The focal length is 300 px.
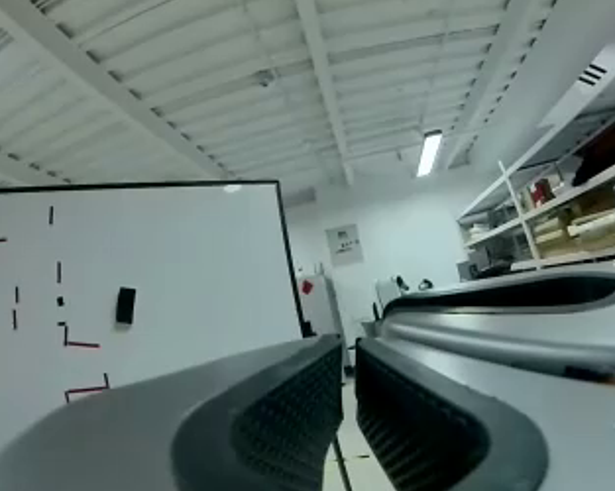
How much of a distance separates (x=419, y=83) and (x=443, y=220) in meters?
2.28

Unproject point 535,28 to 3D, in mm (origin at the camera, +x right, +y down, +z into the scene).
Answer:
(1968, -1861, 1686)

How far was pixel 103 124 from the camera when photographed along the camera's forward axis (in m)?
2.29

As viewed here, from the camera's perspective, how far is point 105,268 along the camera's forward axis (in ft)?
3.02

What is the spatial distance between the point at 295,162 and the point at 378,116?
124.4cm

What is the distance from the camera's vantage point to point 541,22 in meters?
1.61

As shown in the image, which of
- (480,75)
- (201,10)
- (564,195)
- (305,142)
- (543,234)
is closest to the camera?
(201,10)

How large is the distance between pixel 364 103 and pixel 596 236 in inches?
90.32

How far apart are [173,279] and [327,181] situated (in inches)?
146.81

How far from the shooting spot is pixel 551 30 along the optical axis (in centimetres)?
160.3

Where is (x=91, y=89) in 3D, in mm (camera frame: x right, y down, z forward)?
(-1503, -983, 1638)

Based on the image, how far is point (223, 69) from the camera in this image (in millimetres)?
1980

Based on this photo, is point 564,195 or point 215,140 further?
point 215,140

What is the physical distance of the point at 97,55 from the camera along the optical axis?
1575 millimetres

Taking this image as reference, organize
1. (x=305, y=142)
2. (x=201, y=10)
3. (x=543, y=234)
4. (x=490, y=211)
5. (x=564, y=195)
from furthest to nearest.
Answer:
1. (x=490, y=211)
2. (x=305, y=142)
3. (x=543, y=234)
4. (x=564, y=195)
5. (x=201, y=10)

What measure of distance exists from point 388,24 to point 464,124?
6.355ft

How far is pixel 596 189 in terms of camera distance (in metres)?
1.39

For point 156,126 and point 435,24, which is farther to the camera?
point 156,126

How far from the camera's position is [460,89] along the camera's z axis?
2565 mm

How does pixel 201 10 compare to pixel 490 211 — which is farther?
pixel 490 211

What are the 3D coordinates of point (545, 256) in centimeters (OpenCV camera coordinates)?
(199.5, 16.0, 205.8)

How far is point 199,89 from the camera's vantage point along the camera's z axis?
7.011 ft

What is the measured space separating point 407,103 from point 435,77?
0.42 meters
